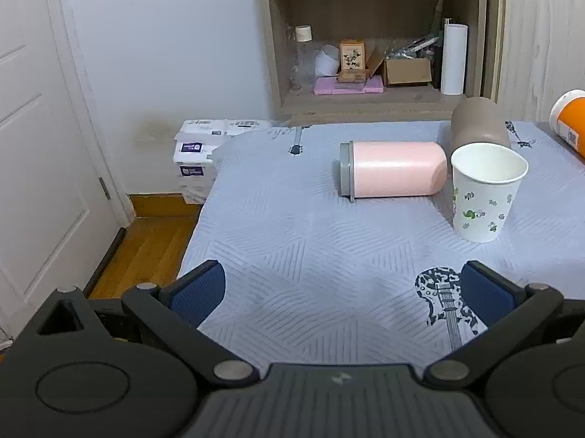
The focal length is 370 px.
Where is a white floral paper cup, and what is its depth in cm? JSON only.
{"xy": [478, 221], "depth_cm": 32.8}
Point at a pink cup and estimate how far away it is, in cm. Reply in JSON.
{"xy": [373, 170], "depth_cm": 38.1}
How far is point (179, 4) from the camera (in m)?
1.023
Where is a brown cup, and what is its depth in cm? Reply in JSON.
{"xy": [478, 121], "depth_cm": 41.0}
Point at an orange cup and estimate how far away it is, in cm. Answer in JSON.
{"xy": [576, 119], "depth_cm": 45.2}
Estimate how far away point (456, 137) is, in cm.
41.1
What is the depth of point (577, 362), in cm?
5.3
